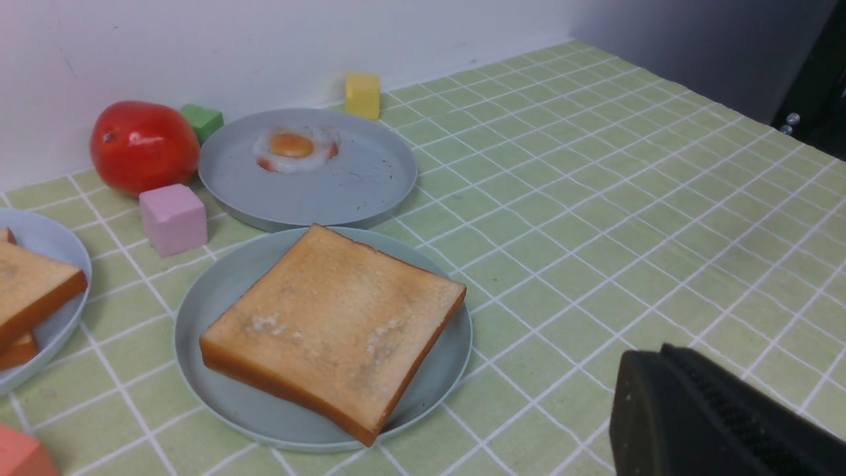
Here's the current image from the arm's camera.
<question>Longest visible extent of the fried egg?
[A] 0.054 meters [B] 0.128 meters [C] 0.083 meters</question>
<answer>[C] 0.083 meters</answer>
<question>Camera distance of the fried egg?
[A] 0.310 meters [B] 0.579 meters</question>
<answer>[B] 0.579 meters</answer>
